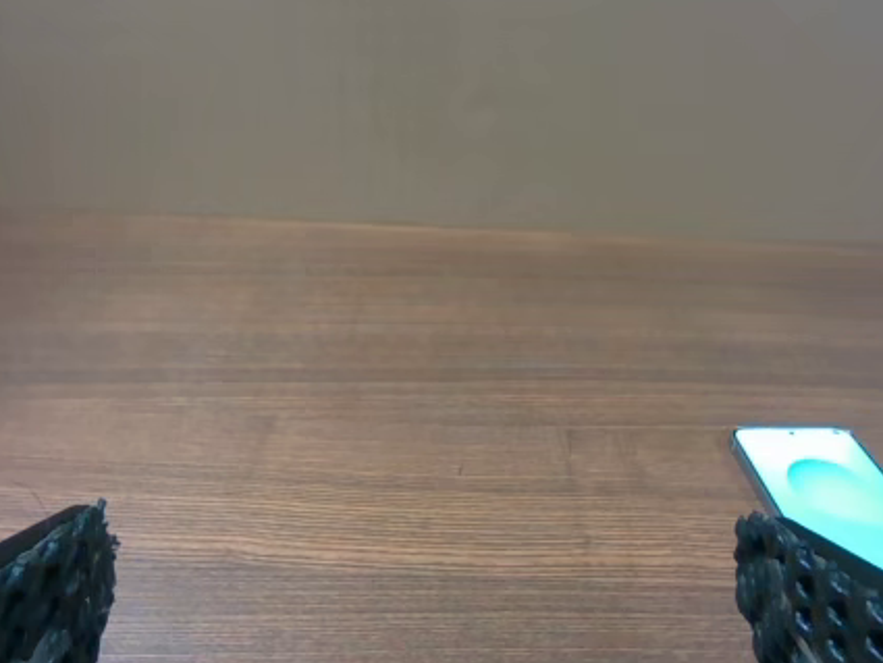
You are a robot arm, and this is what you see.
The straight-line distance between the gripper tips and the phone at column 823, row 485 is 0.32 m.
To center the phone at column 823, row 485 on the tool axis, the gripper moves 0.20 m to the right and 0.16 m down.
